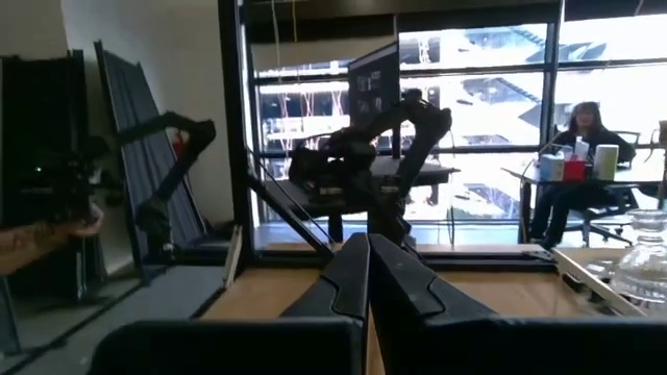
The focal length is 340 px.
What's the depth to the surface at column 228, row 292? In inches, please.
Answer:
28.0 inches
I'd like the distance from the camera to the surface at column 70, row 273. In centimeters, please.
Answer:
230.7 centimeters
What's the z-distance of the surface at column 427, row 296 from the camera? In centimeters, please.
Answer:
6.5 centimeters
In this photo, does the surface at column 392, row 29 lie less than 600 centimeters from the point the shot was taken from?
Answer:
yes
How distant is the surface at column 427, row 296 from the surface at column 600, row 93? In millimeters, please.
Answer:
4350 millimeters
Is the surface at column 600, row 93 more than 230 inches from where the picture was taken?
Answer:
no
